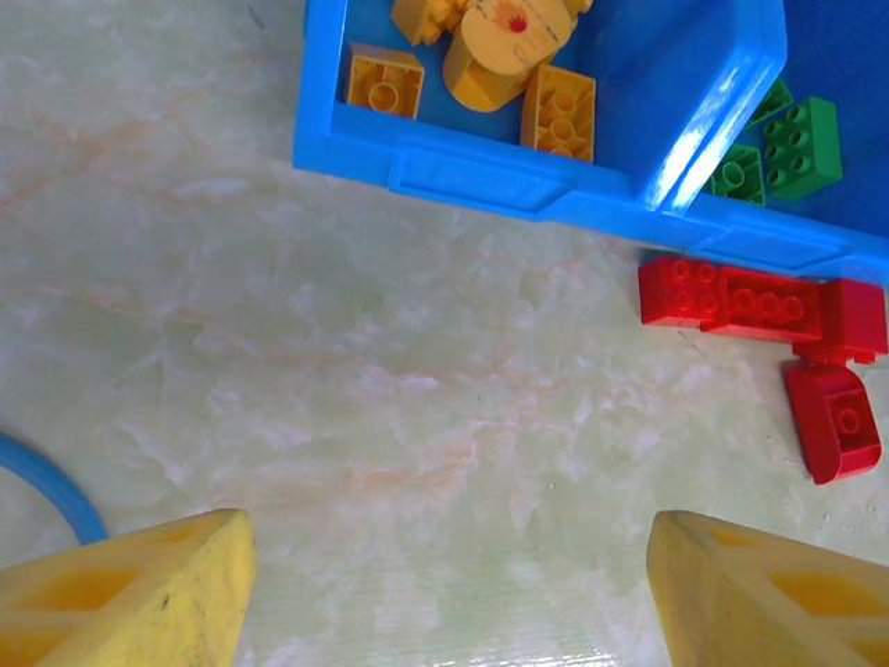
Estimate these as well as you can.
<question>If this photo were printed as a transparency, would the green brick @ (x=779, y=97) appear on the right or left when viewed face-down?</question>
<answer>left</answer>
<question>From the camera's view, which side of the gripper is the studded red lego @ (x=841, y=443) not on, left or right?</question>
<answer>left</answer>
